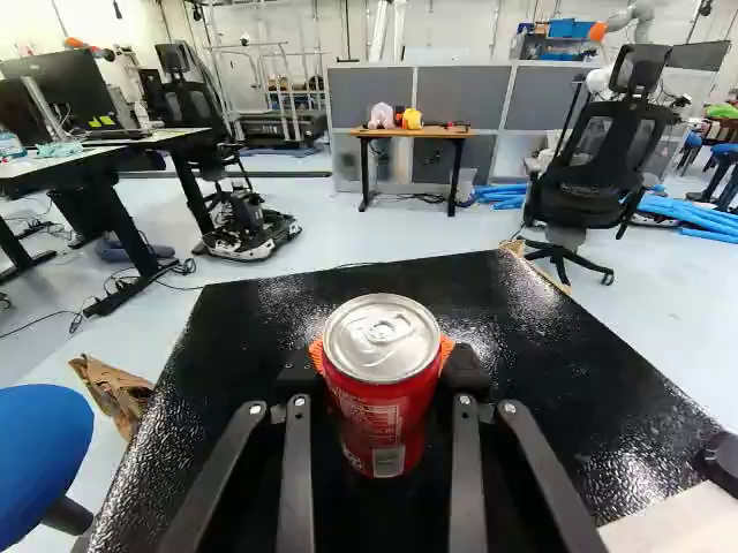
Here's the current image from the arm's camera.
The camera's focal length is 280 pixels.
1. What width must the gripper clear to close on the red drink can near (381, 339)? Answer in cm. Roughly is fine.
5
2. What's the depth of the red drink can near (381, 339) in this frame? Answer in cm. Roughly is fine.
13
